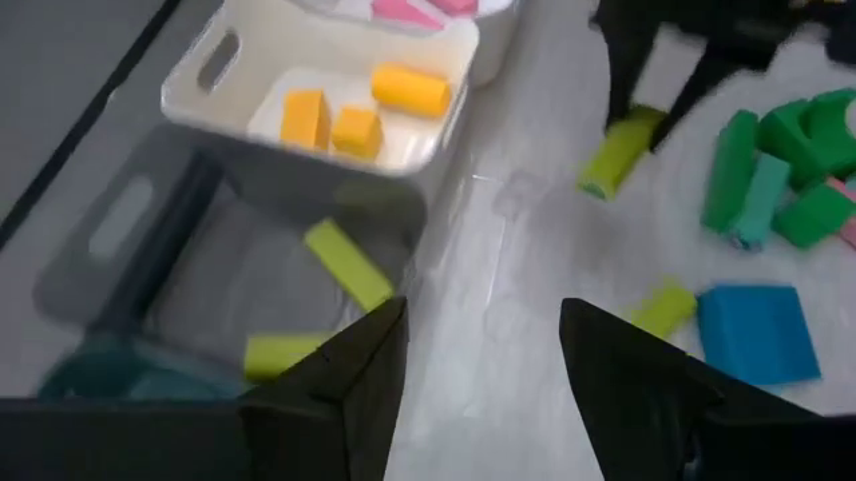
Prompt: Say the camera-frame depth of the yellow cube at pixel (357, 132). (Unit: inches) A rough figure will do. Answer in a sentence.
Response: From where the picture was taken, the yellow cube at pixel (357, 132) is about 13 inches away.

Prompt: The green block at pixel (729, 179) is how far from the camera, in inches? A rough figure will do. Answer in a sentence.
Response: Along the camera's viewing axis, the green block at pixel (729, 179) is 12 inches out.

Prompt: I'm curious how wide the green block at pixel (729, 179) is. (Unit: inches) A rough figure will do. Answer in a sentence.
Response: The green block at pixel (729, 179) has a width of 1 inch.

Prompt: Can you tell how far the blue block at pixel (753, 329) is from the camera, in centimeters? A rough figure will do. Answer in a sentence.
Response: From the lens, the blue block at pixel (753, 329) is about 26 centimeters away.

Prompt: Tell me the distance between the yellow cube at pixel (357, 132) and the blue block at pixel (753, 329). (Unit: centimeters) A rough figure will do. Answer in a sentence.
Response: Taking depth into account, the yellow cube at pixel (357, 132) and the blue block at pixel (753, 329) are 29 centimeters apart.

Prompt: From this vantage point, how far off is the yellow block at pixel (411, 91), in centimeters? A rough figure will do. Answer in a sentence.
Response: The distance between the lens and the yellow block at pixel (411, 91) is 34 centimeters.

